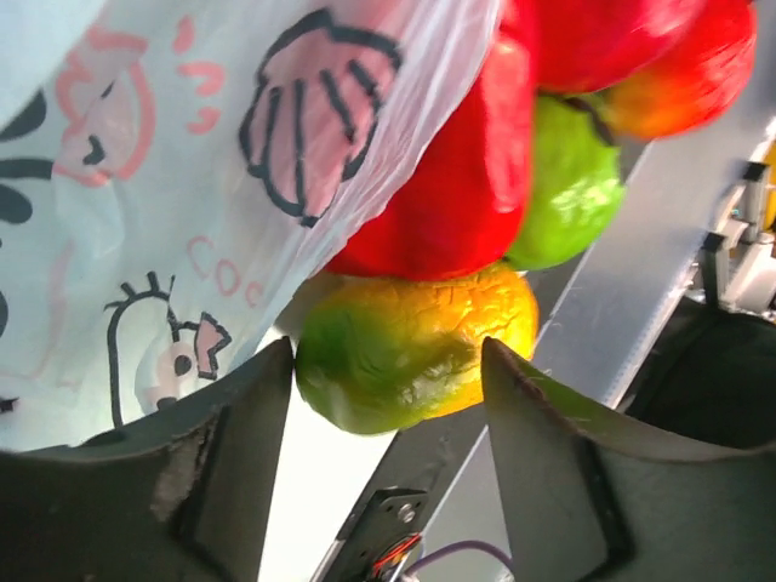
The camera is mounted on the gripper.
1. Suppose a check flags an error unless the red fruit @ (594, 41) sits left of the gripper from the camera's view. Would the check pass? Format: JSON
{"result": "no"}
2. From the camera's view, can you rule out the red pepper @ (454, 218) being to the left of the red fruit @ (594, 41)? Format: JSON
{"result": "no"}
